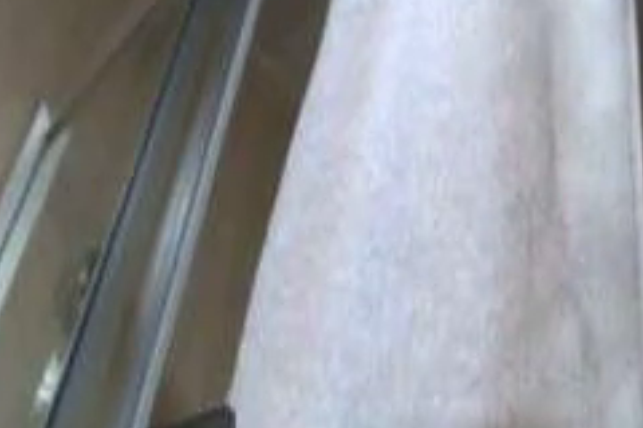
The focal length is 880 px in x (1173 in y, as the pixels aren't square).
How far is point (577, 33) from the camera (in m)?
0.533
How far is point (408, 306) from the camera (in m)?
0.366
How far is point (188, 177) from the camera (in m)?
0.689
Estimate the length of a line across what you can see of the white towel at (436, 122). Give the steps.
Actual size ≈ 19.1 cm
Edges: (299, 125), (639, 118)
Size in pixels = √((639 − 299)² + (125 − 118)²) = 340 px
